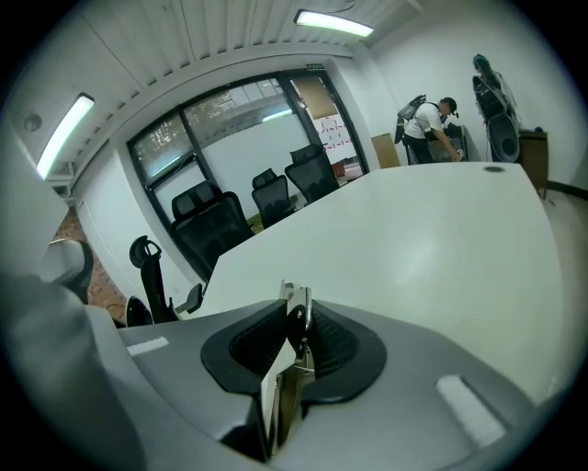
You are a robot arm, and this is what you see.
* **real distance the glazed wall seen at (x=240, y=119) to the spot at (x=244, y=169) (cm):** 77
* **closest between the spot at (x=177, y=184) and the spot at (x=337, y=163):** spot at (x=177, y=184)
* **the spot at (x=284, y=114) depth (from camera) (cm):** 173
